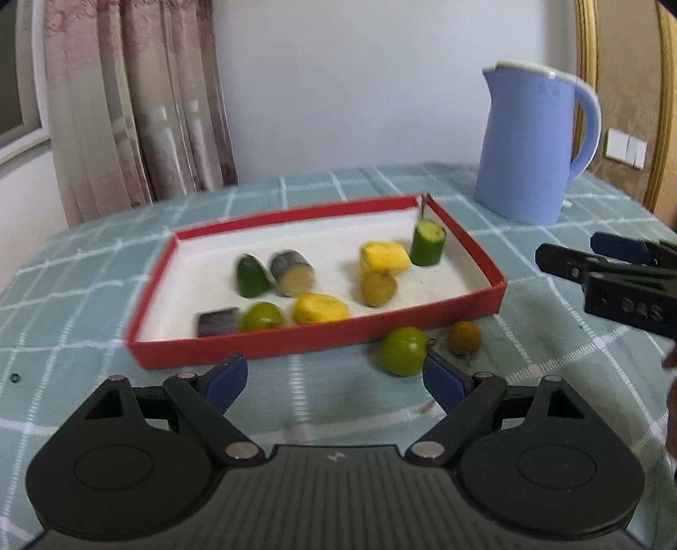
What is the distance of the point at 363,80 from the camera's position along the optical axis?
991 mm

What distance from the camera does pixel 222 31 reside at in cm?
87.6

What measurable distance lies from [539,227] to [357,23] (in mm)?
989

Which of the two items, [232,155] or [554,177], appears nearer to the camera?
[554,177]

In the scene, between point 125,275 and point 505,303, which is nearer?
point 505,303

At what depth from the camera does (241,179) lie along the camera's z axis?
125.9cm

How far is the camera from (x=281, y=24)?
2.834 feet

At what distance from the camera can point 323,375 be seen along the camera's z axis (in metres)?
0.22

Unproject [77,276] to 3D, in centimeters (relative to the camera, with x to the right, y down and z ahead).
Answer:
(-37.7, -0.7, 34.8)

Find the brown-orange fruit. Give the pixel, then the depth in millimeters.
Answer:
(464, 337), 217 millimeters

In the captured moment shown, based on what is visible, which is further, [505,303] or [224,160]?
[224,160]

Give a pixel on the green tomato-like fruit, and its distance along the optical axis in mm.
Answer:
(404, 350), 204 mm

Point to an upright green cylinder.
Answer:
(428, 242)

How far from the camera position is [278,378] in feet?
0.73

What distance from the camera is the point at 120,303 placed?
0.30 meters

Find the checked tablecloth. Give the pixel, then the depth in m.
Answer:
[550,339], 0.228 m

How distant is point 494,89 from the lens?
344mm

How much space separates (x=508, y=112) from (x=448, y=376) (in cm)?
40.4

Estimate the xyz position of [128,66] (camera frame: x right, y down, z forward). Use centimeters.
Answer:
(-54.9, -57.2, 55.6)

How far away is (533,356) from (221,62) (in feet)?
4.34

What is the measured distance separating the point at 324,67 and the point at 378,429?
117.7 centimetres

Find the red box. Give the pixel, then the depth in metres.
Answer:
(317, 343), 0.229 metres
